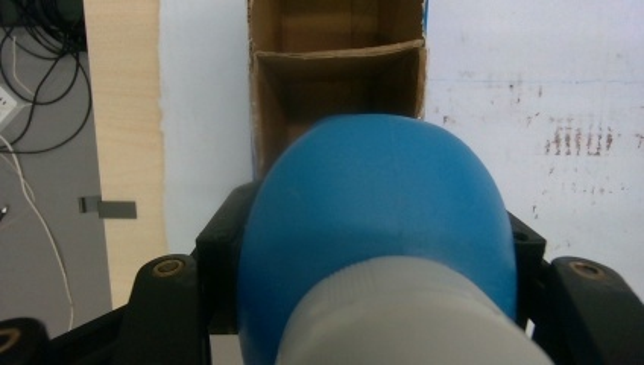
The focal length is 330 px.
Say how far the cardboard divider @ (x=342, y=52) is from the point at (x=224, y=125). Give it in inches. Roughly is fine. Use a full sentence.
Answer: Taking depth into account, the cardboard divider @ (x=342, y=52) and the point at (x=224, y=125) are 8 in apart.
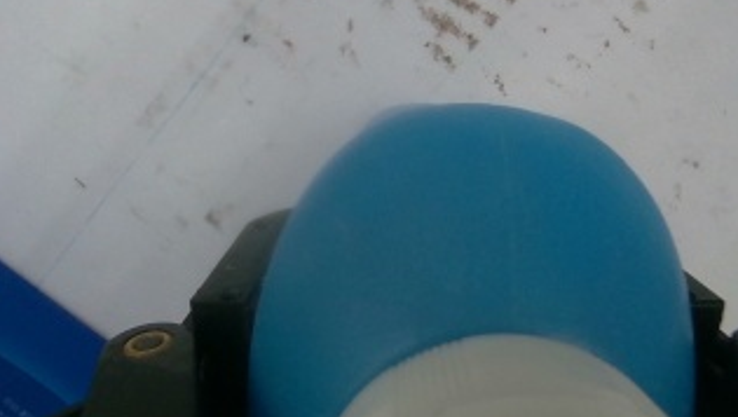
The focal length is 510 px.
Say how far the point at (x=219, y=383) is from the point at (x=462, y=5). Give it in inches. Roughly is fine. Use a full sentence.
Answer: Taking depth into account, the point at (x=219, y=383) and the point at (x=462, y=5) are 7 in apart.
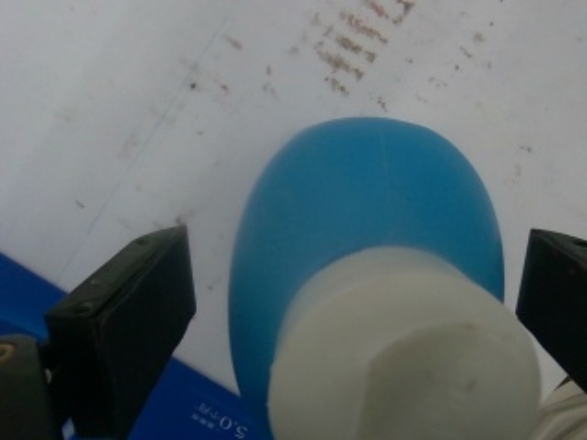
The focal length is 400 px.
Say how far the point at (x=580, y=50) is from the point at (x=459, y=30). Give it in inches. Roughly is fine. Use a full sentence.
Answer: Taking depth into account, the point at (x=580, y=50) and the point at (x=459, y=30) are 3 in apart.
